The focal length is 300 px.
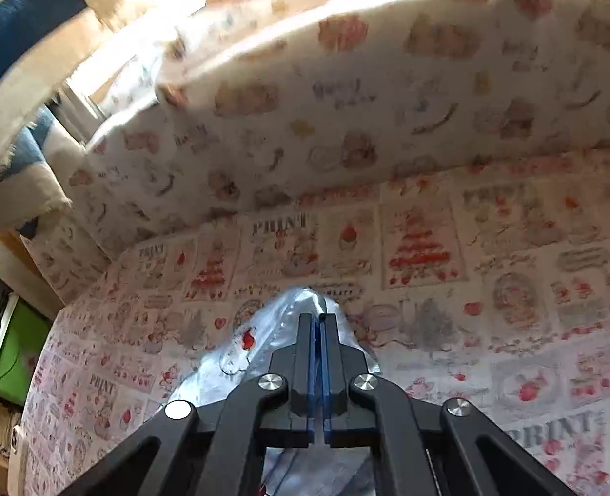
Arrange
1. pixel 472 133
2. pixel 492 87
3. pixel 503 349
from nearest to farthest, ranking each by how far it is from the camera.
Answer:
1. pixel 503 349
2. pixel 492 87
3. pixel 472 133

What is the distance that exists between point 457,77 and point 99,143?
32.0 centimetres

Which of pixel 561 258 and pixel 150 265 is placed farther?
pixel 150 265

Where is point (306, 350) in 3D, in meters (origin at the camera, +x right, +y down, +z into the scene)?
(0.000, 0.033, 0.094)

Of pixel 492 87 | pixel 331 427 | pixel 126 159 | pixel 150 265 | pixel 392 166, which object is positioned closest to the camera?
pixel 331 427

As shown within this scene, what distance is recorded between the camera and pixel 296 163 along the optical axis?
9.06 inches

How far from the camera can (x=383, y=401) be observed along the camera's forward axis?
2.68 inches

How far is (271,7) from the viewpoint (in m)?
0.20

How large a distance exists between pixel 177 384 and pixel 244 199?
17.1 cm

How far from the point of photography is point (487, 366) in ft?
0.41

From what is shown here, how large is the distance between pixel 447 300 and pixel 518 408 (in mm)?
77

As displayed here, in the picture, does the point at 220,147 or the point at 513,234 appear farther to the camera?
the point at 220,147

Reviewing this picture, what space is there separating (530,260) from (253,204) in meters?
0.23

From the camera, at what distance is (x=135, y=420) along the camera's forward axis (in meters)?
0.19

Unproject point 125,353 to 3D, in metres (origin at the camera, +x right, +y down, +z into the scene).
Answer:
(-0.176, 0.102, 0.241)

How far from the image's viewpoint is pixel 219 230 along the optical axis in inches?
11.31

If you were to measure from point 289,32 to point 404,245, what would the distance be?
0.530 feet

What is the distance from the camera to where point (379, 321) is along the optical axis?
17.1 centimetres

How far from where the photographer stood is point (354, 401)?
0.243ft

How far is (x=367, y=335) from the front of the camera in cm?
16.8

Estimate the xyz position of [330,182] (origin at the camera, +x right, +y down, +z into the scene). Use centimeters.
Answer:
(2.1, -5.4, 24.4)

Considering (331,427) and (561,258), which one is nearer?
(331,427)

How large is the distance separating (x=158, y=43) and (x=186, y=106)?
12.0cm
